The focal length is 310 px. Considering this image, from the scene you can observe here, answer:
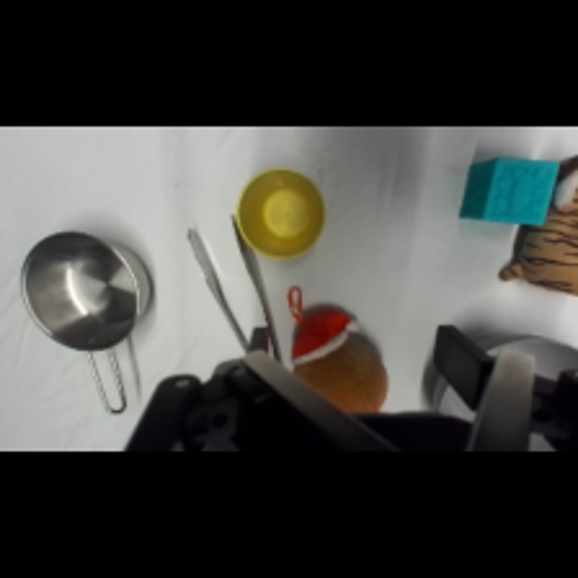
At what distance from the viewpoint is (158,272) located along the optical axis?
14.70 inches

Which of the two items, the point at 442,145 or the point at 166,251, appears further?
the point at 166,251

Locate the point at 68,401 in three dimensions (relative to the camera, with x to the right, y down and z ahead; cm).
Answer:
(-29.9, 14.6, 42.0)

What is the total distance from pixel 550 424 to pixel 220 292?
1.053 ft

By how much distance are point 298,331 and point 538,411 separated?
0.263 m

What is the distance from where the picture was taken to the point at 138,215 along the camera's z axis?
0.360m

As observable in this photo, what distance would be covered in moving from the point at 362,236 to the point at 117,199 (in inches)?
11.13

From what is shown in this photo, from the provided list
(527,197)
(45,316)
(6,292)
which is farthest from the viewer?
(6,292)

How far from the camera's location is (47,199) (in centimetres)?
36.4

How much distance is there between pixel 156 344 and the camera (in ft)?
1.292

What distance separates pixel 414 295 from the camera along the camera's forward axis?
0.359m

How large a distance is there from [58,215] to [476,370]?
44.1 centimetres

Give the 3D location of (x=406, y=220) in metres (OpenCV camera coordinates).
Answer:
(0.127, -0.080, 0.343)

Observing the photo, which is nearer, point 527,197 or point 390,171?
point 527,197

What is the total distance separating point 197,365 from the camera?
396 millimetres

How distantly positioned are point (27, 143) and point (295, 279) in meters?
0.340

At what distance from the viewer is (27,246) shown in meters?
0.377

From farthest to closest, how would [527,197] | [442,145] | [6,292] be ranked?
[6,292] → [442,145] → [527,197]

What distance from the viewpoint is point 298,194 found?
1.124ft

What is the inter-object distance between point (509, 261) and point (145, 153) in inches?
16.52

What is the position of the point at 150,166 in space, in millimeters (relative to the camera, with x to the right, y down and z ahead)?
(-155, -142, 348)

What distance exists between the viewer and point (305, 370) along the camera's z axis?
1.065 feet

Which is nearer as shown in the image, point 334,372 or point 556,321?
point 334,372
